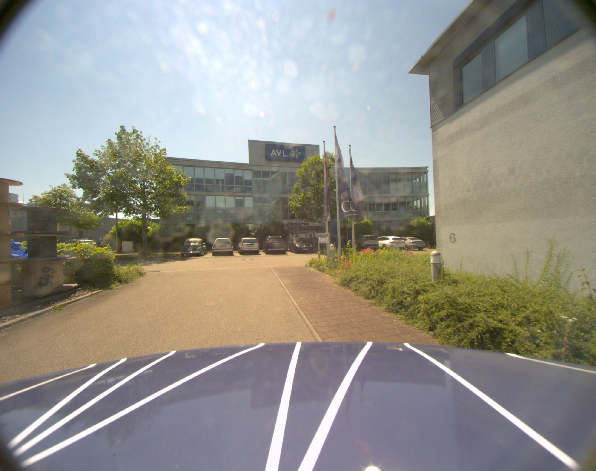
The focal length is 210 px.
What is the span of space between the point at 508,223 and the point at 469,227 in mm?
1214

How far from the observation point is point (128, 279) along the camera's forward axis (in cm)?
767

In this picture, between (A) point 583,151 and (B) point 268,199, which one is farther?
(B) point 268,199

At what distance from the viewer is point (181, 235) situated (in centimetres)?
2155

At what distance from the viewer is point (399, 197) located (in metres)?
31.8

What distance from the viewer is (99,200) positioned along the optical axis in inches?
621

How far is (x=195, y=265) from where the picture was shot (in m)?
12.6

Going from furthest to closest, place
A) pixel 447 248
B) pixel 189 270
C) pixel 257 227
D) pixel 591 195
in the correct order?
pixel 257 227 → pixel 189 270 → pixel 447 248 → pixel 591 195

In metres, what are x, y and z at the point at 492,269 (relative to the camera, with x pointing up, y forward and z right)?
(-1.05, 6.92, 6.38)

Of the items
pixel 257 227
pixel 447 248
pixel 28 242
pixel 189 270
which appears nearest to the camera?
pixel 28 242

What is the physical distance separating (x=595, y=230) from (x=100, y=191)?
23221mm

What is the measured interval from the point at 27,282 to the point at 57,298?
27.3 inches

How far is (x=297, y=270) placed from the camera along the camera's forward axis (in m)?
10.6

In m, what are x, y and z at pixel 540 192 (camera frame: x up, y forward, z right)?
(1.21, 5.62, 6.49)

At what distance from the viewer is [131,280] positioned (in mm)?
7916

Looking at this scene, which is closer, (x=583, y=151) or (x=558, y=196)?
(x=583, y=151)

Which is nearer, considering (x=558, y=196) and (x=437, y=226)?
(x=558, y=196)

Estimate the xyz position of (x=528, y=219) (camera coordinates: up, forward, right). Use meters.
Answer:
(0.52, 5.89, 6.46)

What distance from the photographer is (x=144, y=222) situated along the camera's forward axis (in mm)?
17153

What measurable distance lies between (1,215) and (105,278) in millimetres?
2904

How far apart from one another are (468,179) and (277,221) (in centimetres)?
1976

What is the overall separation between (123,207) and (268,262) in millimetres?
13841

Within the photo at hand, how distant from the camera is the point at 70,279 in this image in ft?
22.0
